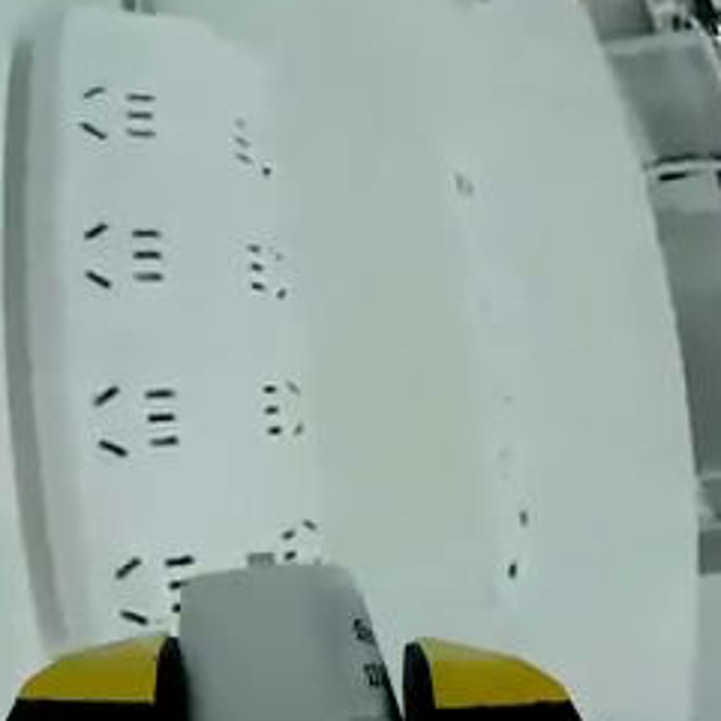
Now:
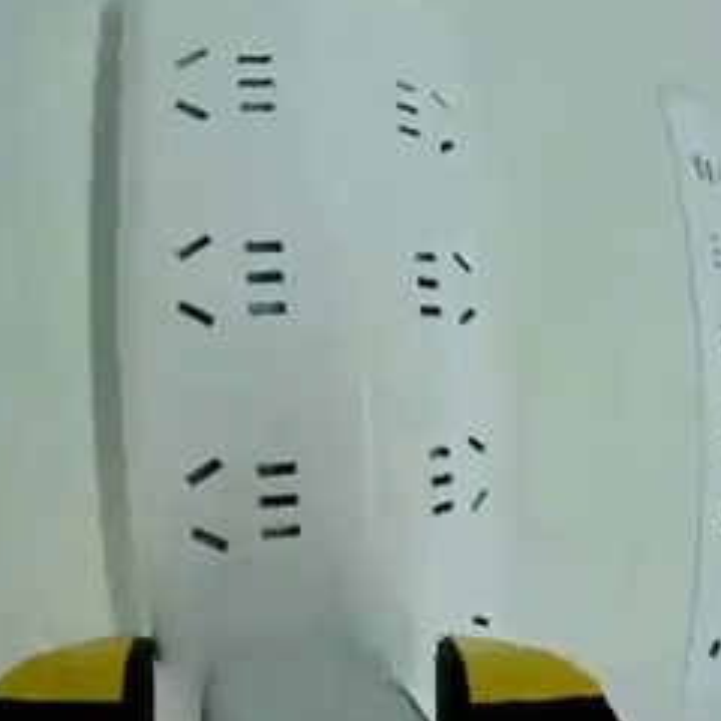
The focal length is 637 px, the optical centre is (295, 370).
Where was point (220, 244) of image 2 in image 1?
[114, 230]
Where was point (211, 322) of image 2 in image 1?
[108, 286]
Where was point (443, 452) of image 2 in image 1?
[271, 389]
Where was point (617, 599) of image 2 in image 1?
[414, 526]
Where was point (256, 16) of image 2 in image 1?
[142, 65]
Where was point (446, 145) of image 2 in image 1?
[266, 171]
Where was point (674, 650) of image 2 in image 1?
[477, 566]
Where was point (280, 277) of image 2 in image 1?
[158, 255]
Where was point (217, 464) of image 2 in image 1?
[120, 392]
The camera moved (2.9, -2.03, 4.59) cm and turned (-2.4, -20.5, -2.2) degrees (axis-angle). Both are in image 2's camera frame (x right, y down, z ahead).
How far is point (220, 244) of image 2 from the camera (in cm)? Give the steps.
In image 1: (114, 230)
Lens distortion: too large to triangulate
Depth by eye ~ 12.7 cm
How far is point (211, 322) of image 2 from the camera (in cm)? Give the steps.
In image 1: (108, 286)
Lens distortion: small
Without the rotation = (108, 286) rotated by (2.4, 20.5, 2.2) degrees = (344, 259)
Disparity in x = 344 - 211 = 133 px
Pixels from centre = 344 - 295 = 49 px
Depth = (focal length * move right - pixels from centre * move ahead) / disparity = (637 * 2.9 - 49 * 4.59) / 133 = (1847.3 - 224.91) / 133 = 1622.39 / 133 = 12.2 cm
